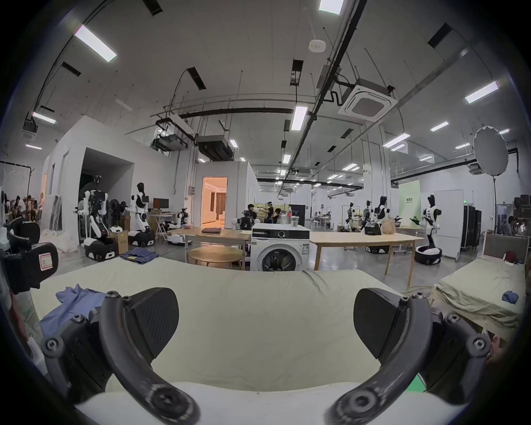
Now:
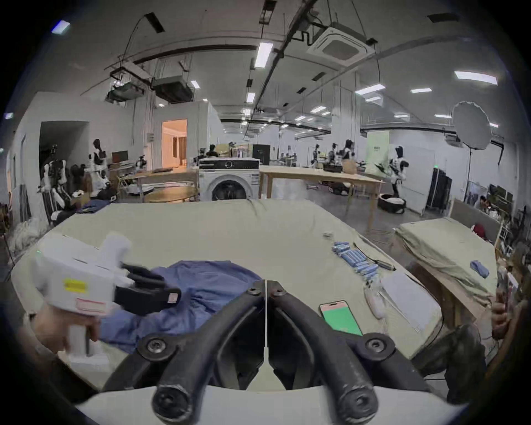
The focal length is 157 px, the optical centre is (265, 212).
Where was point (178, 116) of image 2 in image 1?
[219, 173]
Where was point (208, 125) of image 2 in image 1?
[247, 185]
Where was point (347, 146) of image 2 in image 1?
[381, 203]
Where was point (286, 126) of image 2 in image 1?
[319, 185]
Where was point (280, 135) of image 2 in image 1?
[312, 193]
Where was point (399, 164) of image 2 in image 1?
[432, 213]
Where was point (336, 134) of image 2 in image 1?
[369, 190]
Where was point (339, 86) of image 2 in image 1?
[367, 141]
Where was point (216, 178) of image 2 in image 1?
[268, 246]
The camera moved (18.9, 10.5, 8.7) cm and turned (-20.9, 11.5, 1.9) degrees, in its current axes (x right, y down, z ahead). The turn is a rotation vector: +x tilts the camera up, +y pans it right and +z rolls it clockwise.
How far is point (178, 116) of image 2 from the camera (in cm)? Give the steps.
Match in image 1: (219, 173)
Lens distortion: too large to triangulate
Depth by eye ≈ 488.1 cm
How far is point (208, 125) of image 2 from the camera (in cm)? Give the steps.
Match in image 1: (247, 185)
Lens distortion: too large to triangulate
Depth by eye ≈ 545.0 cm
